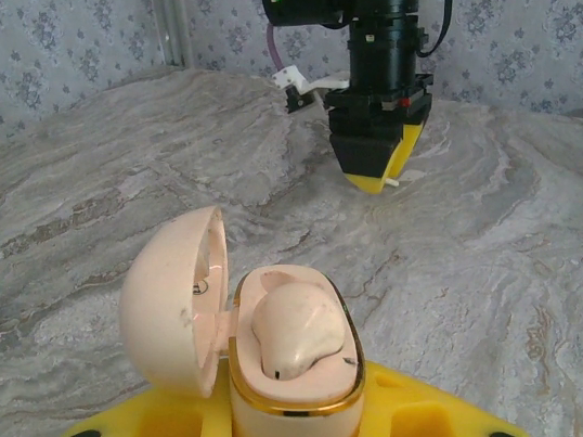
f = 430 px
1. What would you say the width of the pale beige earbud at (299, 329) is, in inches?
About 0.6 inches
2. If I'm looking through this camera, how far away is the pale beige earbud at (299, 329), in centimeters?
About 6.6 centimeters
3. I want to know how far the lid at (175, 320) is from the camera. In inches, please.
About 2.5 inches
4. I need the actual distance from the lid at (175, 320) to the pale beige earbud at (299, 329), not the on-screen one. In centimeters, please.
About 1.9 centimeters
